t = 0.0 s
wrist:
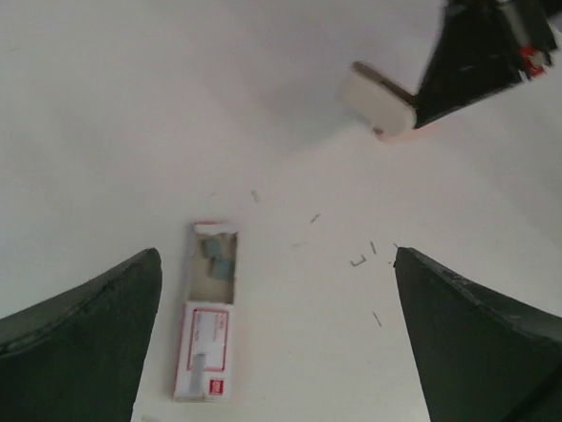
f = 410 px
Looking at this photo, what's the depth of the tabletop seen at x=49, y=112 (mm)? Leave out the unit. 378
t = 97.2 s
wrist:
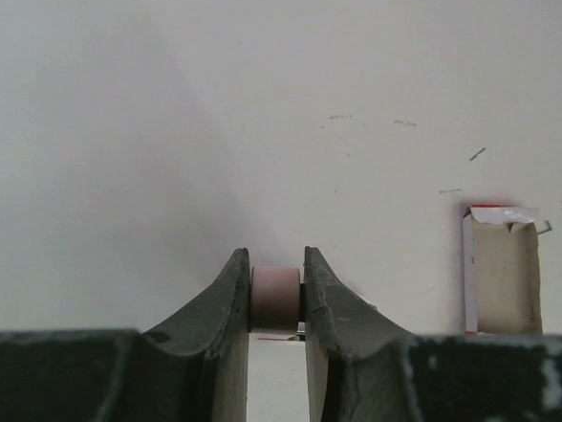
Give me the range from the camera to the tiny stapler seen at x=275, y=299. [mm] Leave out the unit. 123
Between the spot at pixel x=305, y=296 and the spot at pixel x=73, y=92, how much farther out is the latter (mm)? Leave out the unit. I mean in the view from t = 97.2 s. 123
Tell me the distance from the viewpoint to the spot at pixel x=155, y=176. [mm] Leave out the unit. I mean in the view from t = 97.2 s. 234
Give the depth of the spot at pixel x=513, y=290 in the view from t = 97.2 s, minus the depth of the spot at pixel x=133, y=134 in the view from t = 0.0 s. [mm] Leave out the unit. -165
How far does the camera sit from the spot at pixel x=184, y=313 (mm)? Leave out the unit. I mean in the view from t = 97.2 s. 90
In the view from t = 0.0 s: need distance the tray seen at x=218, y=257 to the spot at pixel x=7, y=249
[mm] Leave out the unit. 160
